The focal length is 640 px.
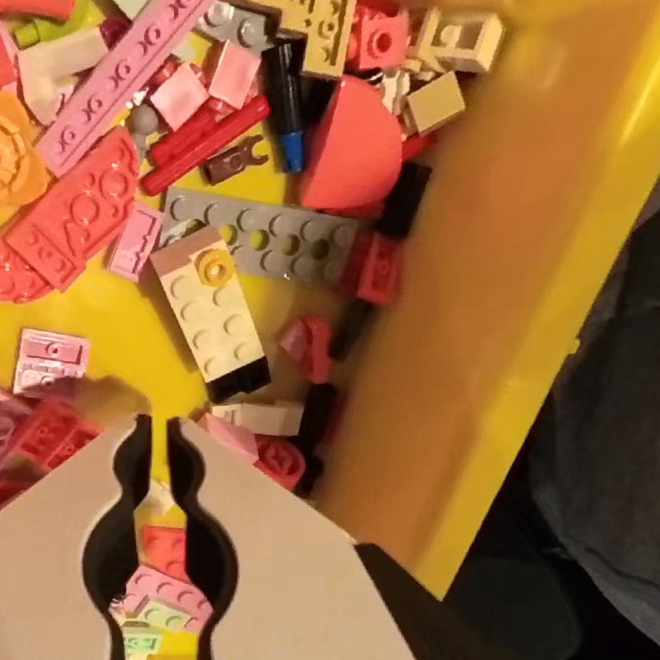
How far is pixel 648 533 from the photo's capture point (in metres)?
0.29

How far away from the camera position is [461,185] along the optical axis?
0.17 metres

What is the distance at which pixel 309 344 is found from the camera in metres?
0.17

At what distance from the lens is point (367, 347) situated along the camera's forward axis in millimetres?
182

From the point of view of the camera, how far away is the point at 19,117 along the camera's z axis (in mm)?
127

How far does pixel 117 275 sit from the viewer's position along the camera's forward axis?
15.1 cm

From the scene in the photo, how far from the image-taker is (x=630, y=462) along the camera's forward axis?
288 millimetres

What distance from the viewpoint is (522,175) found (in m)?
0.15

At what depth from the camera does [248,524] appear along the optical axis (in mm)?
96
